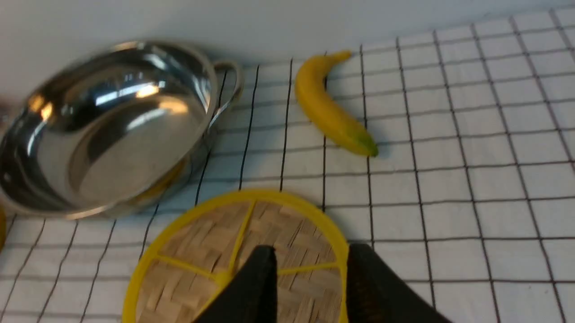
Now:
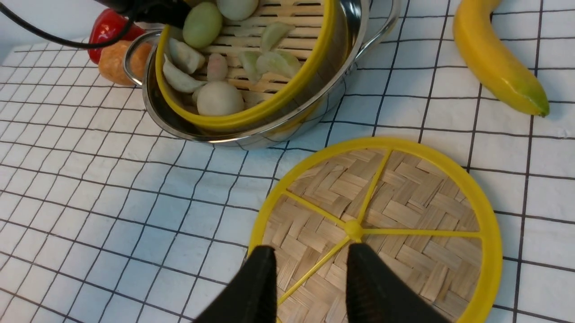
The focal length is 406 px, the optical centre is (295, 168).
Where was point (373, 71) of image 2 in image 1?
[233, 134]
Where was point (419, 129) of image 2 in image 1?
[279, 179]
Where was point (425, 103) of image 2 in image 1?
[282, 156]
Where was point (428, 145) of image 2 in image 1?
[288, 192]
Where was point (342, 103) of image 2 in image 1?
[208, 165]
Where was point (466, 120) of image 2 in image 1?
[316, 166]
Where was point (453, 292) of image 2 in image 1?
[321, 319]
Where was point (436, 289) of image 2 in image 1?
[306, 319]
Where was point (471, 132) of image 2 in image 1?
[322, 176]
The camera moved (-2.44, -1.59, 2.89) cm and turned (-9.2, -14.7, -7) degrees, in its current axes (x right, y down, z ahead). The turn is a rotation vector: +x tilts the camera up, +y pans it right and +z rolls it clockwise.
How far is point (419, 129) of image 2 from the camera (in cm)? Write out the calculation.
Same point in image 1: (279, 179)
Lens distortion: small
Corrected for the turn = (279, 179) rotated by (9.2, 14.7, 7) degrees = (388, 117)
Parallax in x = 388 - 419 = -31 px
Pixels from centre = 388 - 295 = 93 px
Depth = (focal length × move right - pixels from centre × move ahead) / parallax = (406 × (-2.44) - 93 × 2.89) / (-31) = (-990.64 - 268.77) / (-31) = -1259.41 / (-31) = 40.6 cm
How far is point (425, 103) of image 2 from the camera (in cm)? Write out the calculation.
Same point in image 1: (282, 156)
Lens distortion: small
Corrected for the turn = (282, 156) rotated by (9.2, 14.7, 7) degrees = (394, 93)
Parallax in x = 394 - 425 = -31 px
Pixels from centre = 394 - 295 = 99 px
Depth = (focal length × move right - pixels from centre × move ahead) / parallax = (406 × (-2.44) - 99 × 2.89) / (-31) = (-990.64 - 286.11) / (-31) = -1276.75 / (-31) = 41.2 cm
